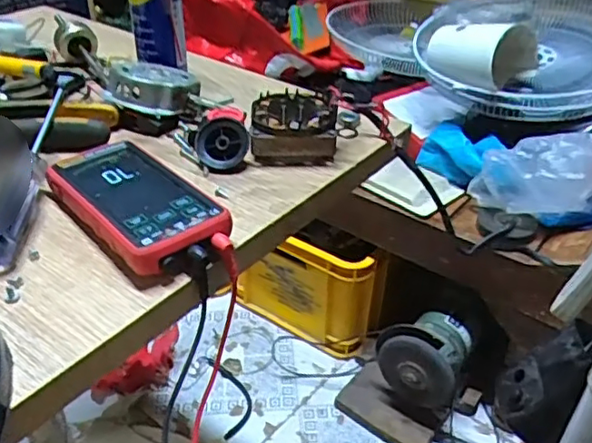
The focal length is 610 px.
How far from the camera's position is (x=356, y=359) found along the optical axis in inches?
50.80

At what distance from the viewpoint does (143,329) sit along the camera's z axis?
37.5cm

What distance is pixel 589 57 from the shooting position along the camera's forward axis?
45.12 inches

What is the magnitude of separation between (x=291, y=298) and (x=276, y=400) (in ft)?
0.731

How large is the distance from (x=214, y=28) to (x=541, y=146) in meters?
0.718

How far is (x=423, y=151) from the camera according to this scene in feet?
3.779

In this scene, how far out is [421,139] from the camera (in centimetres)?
117.5

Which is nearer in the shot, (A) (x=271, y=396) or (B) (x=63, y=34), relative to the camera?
(B) (x=63, y=34)

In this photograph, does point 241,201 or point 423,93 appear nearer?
point 241,201

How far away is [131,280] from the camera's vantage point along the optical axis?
0.394 metres

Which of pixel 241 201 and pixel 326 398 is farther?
pixel 326 398

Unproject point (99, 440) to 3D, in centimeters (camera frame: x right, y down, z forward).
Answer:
(-35.6, 39.8, 111.4)

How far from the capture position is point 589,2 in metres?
1.245

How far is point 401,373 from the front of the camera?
1.107 meters

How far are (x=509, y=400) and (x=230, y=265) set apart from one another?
0.474 metres

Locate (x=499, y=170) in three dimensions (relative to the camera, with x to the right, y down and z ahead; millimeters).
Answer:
(332, -83, 1000)

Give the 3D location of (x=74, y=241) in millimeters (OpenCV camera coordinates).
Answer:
(-154, 14, 429)

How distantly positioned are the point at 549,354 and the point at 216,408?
0.691 m

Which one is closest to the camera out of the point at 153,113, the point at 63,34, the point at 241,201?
the point at 241,201

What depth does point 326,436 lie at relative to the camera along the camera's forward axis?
1.161m

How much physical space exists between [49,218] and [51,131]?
4.04 inches

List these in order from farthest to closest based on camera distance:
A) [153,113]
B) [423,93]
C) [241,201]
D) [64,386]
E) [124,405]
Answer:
1. [423,93]
2. [124,405]
3. [153,113]
4. [241,201]
5. [64,386]

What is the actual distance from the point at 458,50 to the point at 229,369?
780mm
